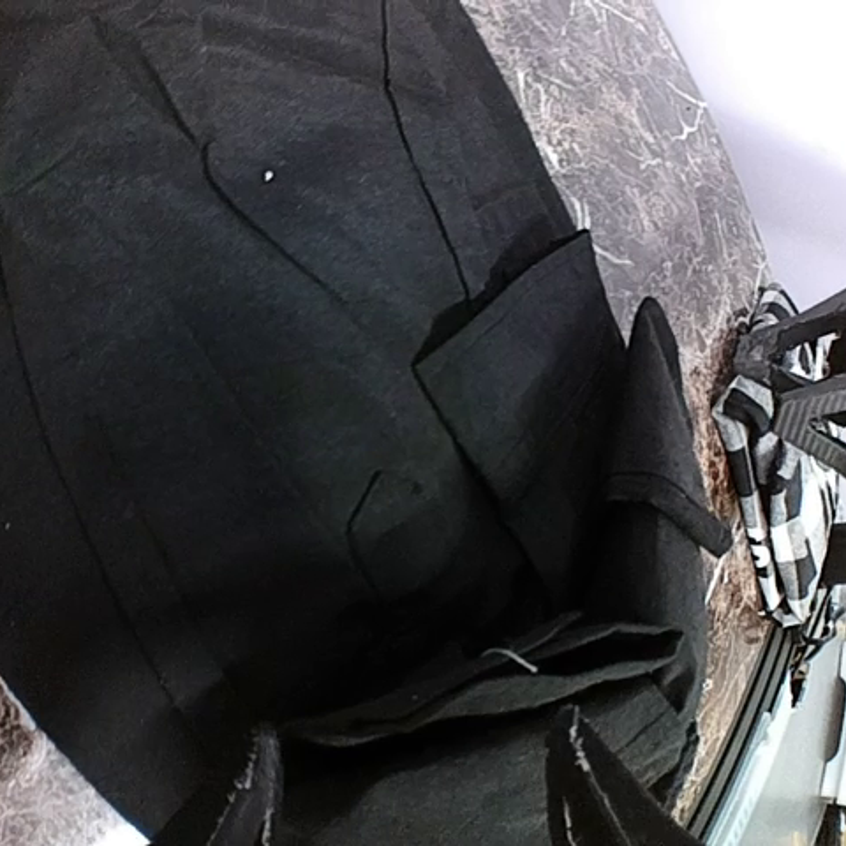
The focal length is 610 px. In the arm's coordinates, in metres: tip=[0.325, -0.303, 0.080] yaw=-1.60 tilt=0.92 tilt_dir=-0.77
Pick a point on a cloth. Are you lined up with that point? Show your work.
Cloth: pixel (418, 802)
Going straight down, the gripper lands at: (416, 745)
Gap right in the image ≈ 0.020 m
Gap up in the image ≈ -0.024 m
Image right, in the arm's axes = (cos(yaw), sin(yaw)) = (cos(-1.60), sin(-1.60)) = (-0.029, -1.000)
Image up, in the arm's axes = (-sin(yaw), cos(yaw)) = (1.000, -0.029)
Move = gap right × image right + gap up × image up = 0.020 × (-0.029, -1.000) + (-0.024) × (1.000, -0.029) = (-0.025, -0.019) m
Target = tip + move = (0.325, -0.303) + (-0.025, -0.019) = (0.300, -0.322) m
Distance to move = √((-0.025)² + (-0.019)²) = 0.031 m
Lined up (within 0.02 m)? 0.031 ≥ 0.02, so no
